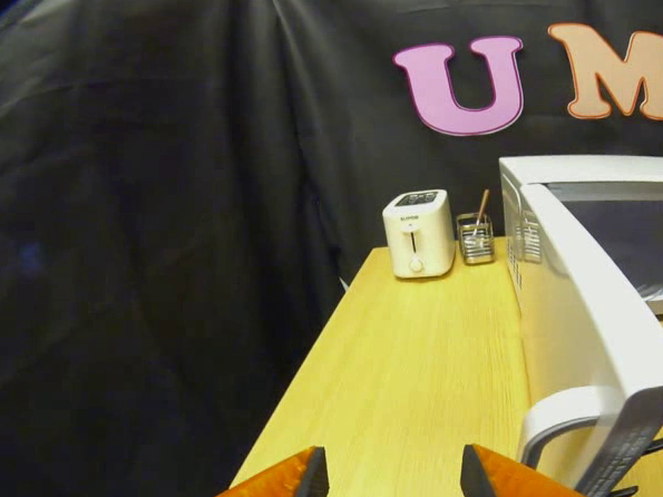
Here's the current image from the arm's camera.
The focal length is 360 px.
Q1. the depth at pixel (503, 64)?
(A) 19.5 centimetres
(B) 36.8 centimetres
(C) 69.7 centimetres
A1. C

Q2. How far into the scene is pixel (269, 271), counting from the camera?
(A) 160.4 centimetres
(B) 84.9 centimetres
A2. B

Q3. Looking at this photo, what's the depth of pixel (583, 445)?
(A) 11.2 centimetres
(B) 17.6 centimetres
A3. A

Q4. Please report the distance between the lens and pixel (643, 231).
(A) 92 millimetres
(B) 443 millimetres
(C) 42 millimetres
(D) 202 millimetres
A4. B

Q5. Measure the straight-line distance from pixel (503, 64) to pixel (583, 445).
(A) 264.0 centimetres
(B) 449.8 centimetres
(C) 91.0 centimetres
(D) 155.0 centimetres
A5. C

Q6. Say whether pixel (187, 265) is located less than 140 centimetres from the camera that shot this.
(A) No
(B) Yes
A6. B

